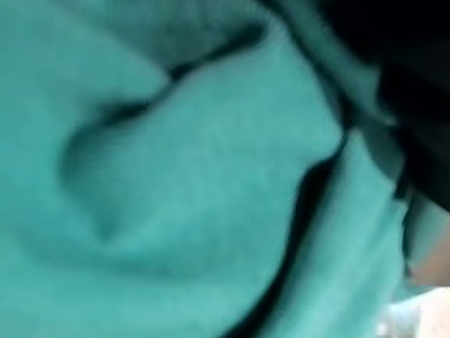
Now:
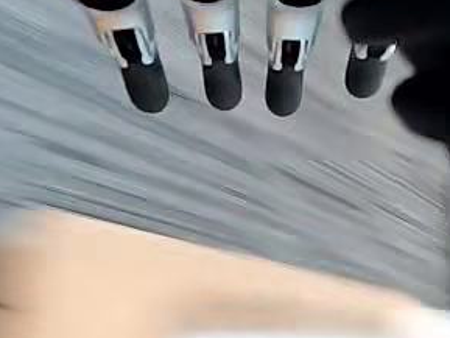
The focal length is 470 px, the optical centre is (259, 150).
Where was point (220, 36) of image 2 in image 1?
moved
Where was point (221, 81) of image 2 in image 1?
moved
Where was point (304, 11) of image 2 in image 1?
moved
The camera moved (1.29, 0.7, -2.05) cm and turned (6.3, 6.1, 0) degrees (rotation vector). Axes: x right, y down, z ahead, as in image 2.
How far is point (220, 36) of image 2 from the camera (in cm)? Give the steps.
In image 1: it moved, so can't triangulate
Depth ≈ 15.1 cm
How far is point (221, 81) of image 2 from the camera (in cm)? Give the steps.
In image 1: it moved, so can't triangulate
Depth ≈ 17.0 cm
